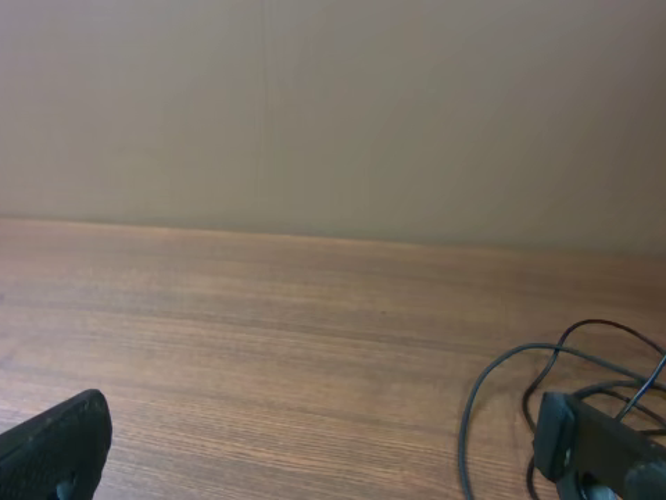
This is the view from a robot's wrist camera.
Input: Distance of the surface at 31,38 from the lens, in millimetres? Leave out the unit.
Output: 619
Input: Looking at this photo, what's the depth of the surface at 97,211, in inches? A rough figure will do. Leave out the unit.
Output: 28
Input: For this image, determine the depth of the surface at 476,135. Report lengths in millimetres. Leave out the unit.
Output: 575
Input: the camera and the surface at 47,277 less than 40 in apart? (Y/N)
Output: Y.
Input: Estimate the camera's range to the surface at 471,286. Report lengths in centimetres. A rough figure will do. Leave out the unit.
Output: 52
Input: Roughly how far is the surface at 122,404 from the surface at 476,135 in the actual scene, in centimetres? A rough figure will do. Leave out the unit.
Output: 49
